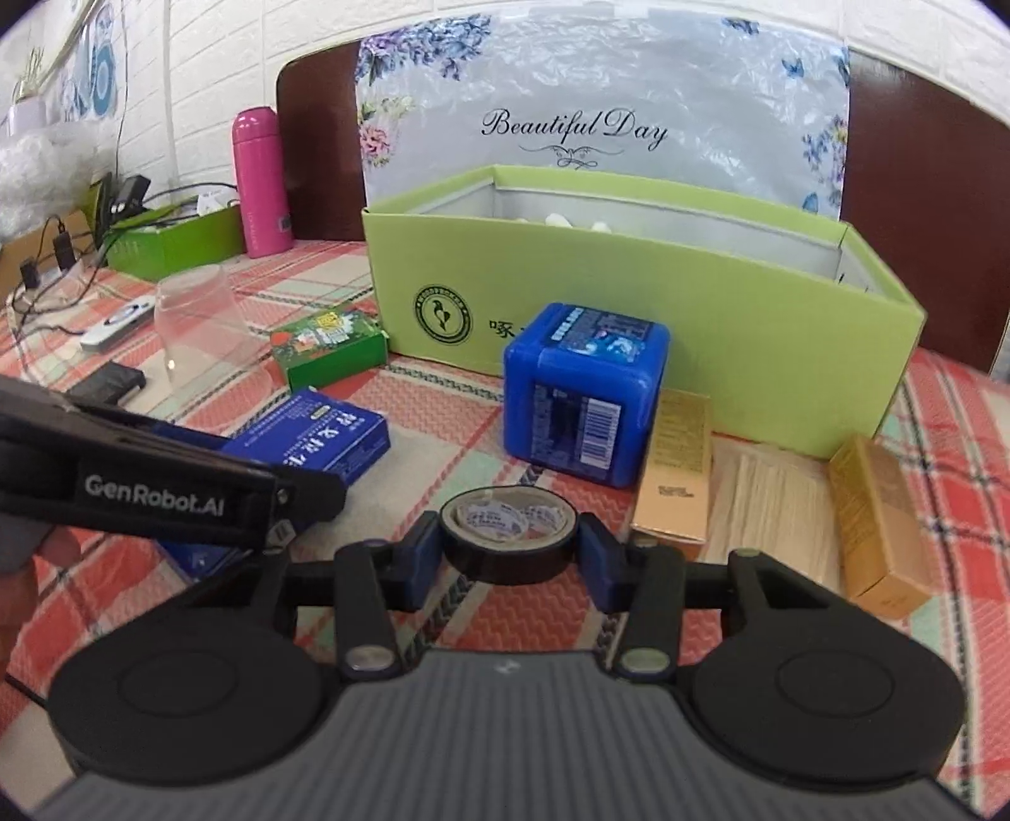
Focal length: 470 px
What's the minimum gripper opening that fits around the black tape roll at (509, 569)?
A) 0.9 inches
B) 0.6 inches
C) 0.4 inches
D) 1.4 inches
D
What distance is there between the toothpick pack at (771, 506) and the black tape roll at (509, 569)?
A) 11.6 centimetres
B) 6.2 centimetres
A
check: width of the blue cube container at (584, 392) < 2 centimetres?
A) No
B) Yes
A
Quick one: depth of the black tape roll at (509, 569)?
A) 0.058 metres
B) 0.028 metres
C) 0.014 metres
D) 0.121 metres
D
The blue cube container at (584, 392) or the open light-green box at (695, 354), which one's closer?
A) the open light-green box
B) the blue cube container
B
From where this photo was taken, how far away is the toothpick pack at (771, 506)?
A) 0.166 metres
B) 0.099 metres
A
